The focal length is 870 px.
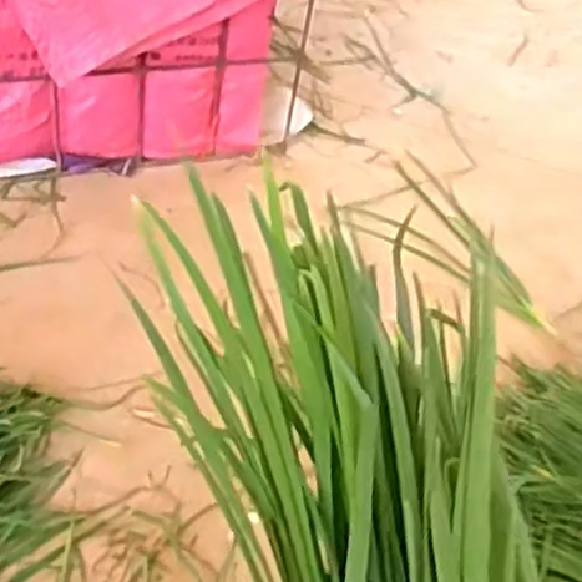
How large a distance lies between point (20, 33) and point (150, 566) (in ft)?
2.711

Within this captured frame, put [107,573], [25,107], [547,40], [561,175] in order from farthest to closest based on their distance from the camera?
[547,40], [561,175], [25,107], [107,573]

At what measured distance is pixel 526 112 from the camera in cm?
200.5

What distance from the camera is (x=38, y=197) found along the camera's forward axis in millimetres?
1446

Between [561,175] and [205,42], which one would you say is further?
[561,175]

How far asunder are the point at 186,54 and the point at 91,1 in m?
0.240

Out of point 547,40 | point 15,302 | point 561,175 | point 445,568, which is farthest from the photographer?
point 547,40

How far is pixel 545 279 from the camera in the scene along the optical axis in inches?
59.24

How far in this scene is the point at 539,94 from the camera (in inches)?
81.82

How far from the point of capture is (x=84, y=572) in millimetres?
985

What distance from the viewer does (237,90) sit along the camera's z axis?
153.6 centimetres

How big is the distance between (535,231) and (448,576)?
131.7 cm

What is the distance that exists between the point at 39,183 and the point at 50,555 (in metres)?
0.703

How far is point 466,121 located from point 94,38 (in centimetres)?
94.8

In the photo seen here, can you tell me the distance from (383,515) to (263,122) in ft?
4.494

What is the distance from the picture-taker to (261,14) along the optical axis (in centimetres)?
147.7

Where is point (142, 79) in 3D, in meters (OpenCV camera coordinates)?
(-0.256, -0.366, 1.460)

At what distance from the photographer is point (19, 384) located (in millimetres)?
1151

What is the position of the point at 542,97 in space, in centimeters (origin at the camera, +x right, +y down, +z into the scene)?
(57.8, -45.2, 207.2)

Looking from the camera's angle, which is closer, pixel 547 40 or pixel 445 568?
pixel 445 568

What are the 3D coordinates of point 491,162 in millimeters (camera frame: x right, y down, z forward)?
(404, -265, 1818)

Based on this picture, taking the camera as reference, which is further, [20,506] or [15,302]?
[15,302]

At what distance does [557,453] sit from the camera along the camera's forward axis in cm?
120.0
